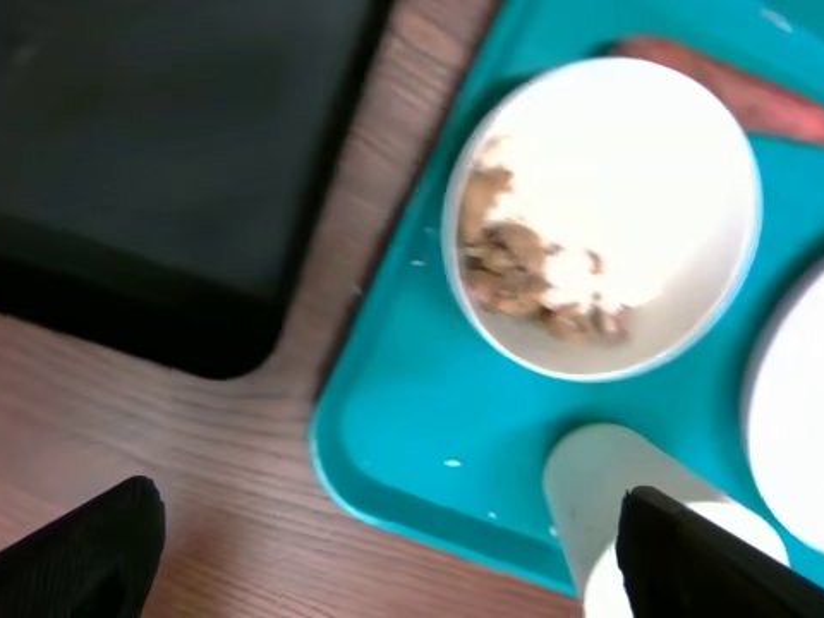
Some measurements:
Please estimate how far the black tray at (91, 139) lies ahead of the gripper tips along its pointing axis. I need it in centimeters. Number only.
16.7
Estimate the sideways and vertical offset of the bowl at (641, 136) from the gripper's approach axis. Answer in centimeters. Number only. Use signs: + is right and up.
(+9.9, +3.7)
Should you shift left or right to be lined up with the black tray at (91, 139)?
left
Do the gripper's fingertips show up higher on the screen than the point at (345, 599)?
yes
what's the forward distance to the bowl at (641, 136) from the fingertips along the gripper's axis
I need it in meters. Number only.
0.158
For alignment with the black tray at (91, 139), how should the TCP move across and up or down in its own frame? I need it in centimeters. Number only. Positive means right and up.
(-12.5, +3.5)
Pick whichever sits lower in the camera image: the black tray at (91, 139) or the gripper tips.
the gripper tips
